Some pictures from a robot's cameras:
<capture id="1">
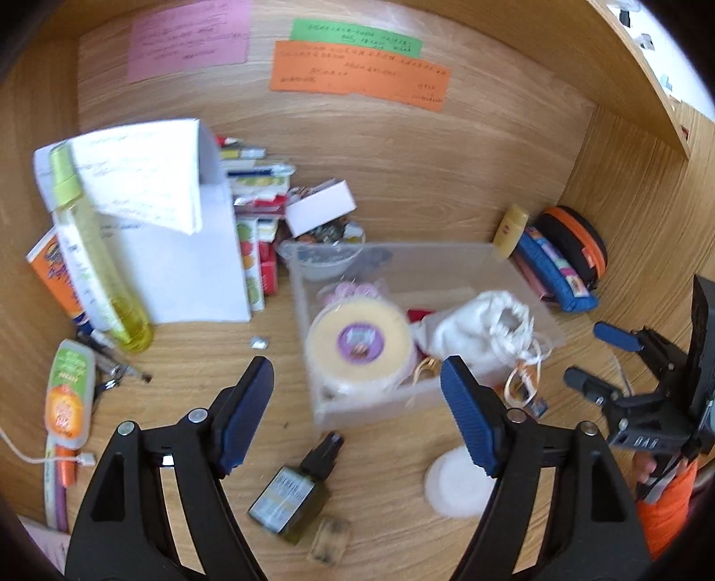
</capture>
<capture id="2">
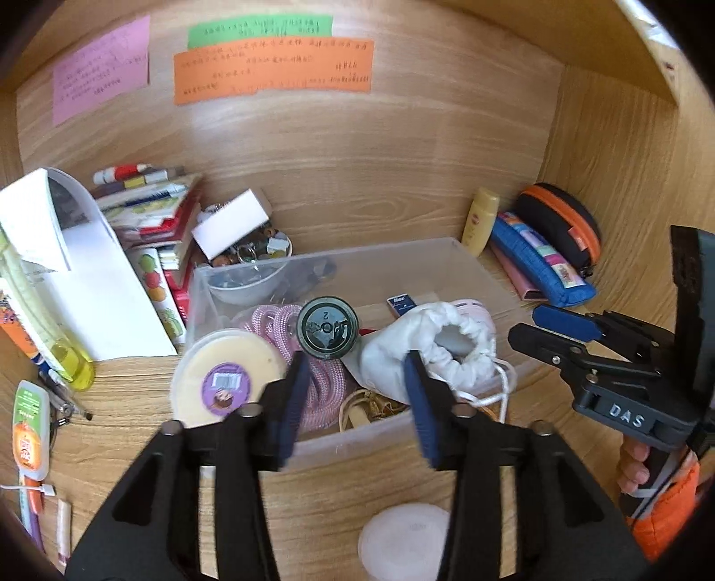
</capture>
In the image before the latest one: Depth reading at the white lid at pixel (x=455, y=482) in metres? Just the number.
0.161
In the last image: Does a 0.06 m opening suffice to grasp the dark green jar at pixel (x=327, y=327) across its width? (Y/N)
Y
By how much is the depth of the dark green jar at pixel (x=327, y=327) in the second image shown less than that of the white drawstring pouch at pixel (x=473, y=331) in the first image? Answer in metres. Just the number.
0.040
